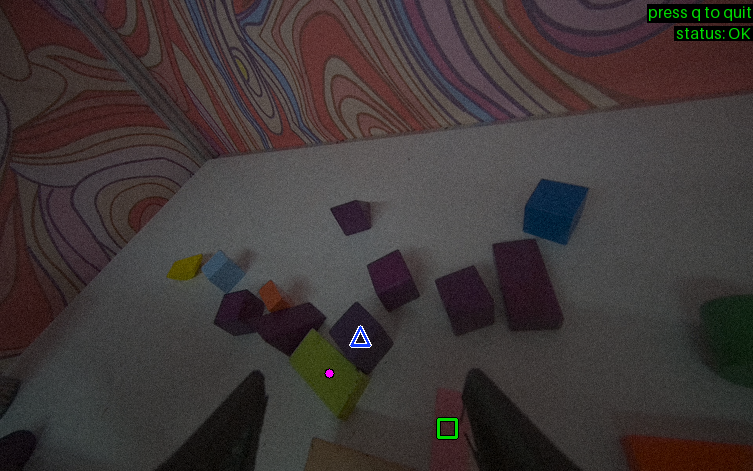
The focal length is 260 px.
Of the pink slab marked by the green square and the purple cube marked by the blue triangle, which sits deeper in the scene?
the purple cube
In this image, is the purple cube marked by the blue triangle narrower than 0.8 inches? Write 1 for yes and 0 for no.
0
